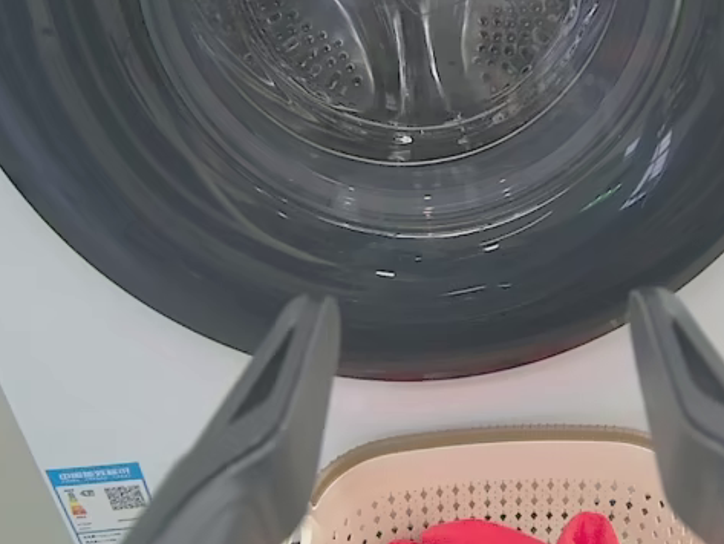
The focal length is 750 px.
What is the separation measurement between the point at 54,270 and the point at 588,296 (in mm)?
301

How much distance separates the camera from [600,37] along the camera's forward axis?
410 millimetres

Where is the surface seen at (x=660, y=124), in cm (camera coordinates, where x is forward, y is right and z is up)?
(38.8, 16.2, 7.8)

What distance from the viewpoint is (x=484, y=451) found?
516 mm

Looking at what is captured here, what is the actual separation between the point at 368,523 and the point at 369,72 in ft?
0.97

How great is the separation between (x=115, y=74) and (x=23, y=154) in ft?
0.18

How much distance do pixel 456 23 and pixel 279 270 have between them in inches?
6.75

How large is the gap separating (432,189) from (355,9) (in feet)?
0.38

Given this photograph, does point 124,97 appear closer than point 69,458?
Yes

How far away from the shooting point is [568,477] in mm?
515

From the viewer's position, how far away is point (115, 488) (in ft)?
1.81

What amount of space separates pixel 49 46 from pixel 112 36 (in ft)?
0.10

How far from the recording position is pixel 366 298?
1.407 feet

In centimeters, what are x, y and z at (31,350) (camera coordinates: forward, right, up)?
(48.4, -19.3, -4.5)

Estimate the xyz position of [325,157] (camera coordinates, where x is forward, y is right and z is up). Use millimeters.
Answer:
(454, -21, 68)

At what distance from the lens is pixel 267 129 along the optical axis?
1.441ft

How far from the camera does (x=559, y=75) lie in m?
0.43

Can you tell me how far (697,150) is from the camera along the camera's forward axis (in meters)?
0.37

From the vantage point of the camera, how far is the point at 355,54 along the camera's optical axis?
0.43 meters
